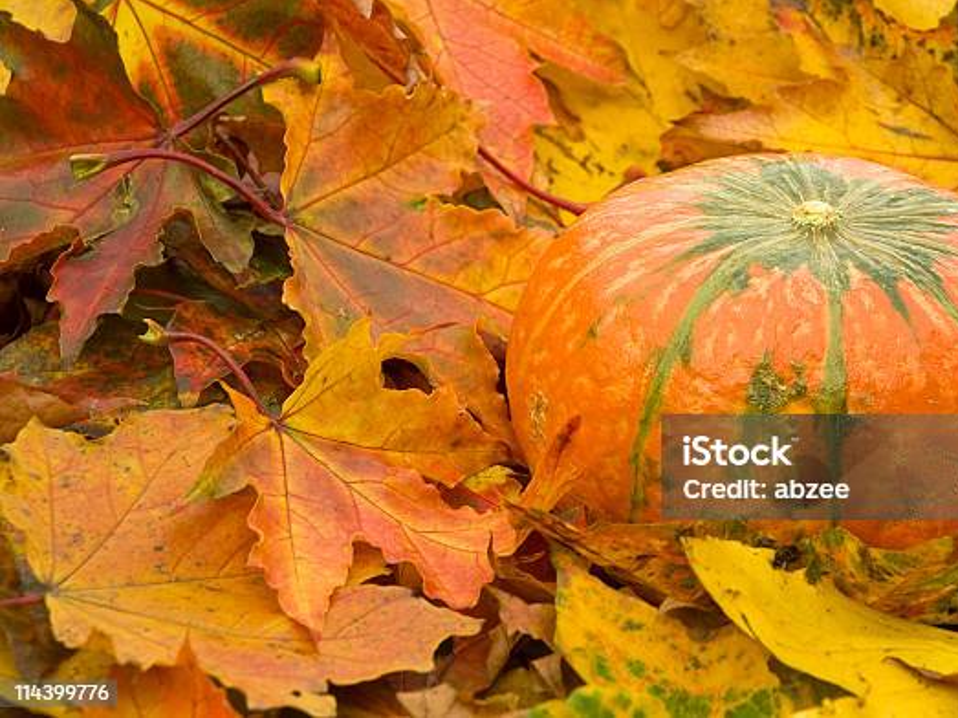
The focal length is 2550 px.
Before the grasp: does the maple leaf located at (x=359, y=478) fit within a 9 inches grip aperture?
yes
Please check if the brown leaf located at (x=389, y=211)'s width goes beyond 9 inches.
no
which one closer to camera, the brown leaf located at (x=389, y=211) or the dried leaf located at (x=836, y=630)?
dried leaf
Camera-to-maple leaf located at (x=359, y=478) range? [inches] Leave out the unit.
33.6
